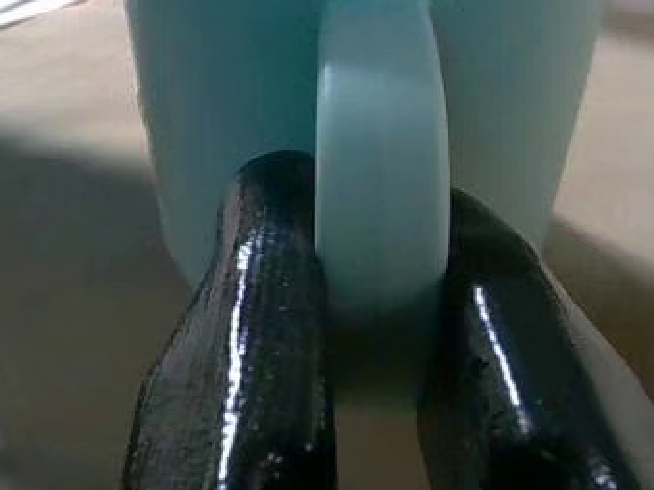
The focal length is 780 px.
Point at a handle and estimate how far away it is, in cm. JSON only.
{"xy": [381, 118], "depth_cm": 7.0}
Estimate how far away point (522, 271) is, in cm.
6.7
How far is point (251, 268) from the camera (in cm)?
6.6
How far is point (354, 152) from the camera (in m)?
0.07
